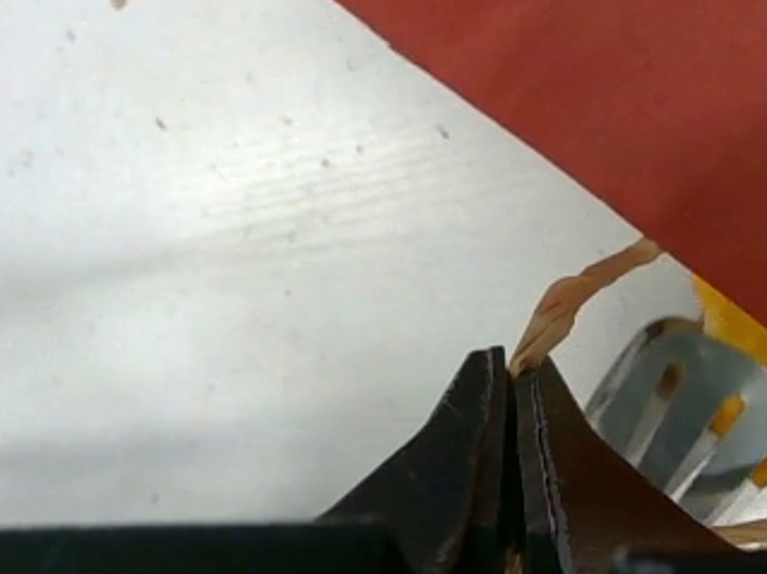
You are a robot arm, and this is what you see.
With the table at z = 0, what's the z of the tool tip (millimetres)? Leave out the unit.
157
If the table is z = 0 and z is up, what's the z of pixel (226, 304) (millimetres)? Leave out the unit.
0
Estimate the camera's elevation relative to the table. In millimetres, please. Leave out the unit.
300
